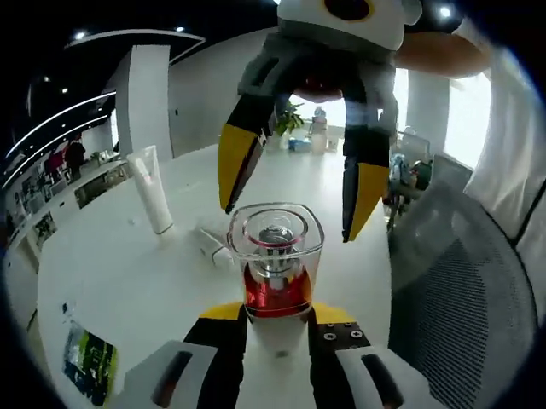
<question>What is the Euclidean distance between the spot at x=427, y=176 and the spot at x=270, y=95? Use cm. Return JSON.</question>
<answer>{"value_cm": 174.0}</answer>
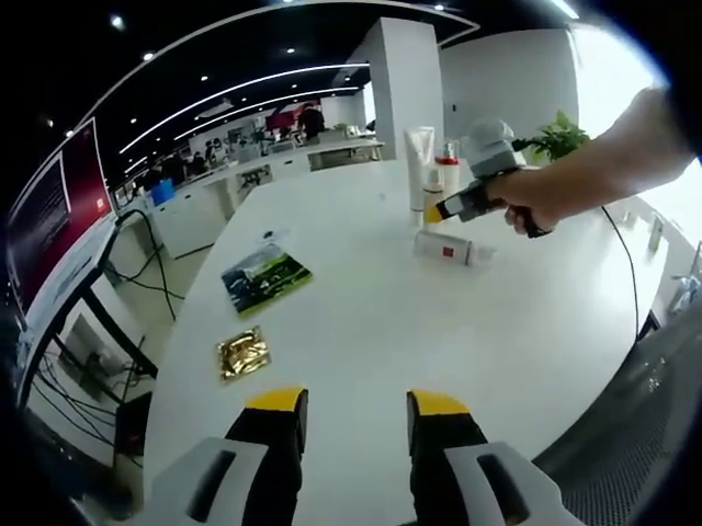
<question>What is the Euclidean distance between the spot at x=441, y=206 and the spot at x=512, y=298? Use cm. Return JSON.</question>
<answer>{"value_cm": 16.4}</answer>
